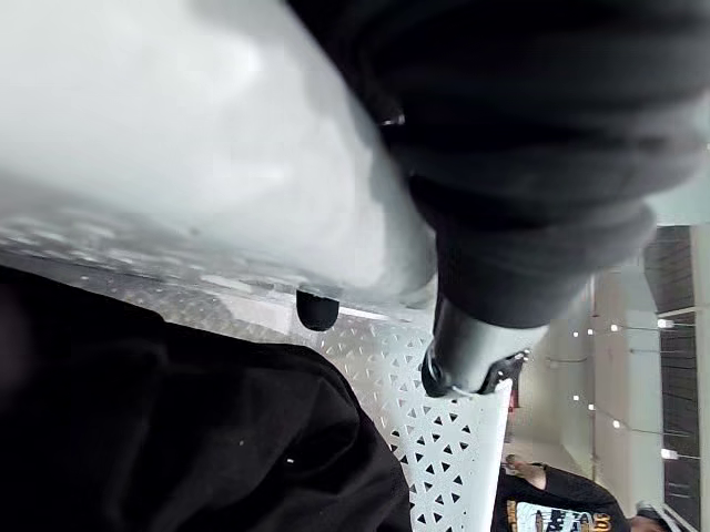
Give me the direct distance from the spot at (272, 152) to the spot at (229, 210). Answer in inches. ~0.4 in
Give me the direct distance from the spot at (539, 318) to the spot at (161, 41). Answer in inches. ~2.7 in
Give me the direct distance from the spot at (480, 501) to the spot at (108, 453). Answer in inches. ~8.0 in
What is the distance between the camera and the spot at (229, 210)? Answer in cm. ~4.7 cm
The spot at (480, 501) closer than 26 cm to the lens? Yes
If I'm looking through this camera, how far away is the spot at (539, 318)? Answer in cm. ~6.5 cm
